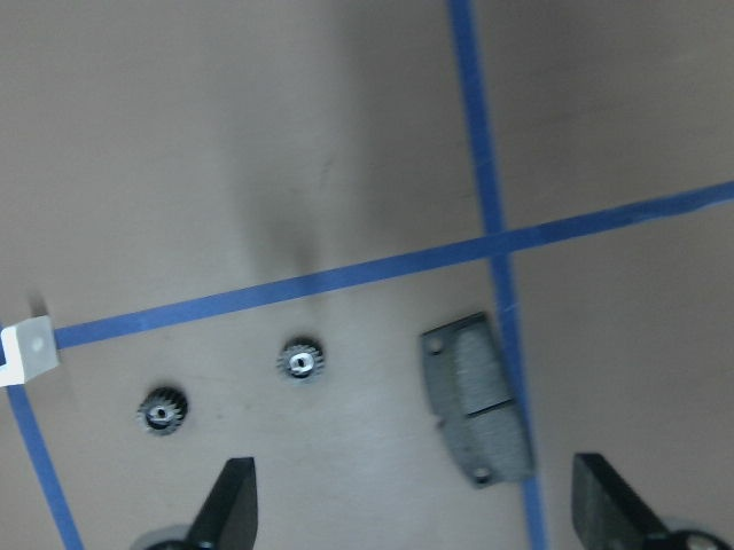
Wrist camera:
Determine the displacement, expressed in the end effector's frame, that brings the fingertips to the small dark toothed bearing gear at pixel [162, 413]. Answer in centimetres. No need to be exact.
left: 12cm; down: 2cm; forward: 10cm
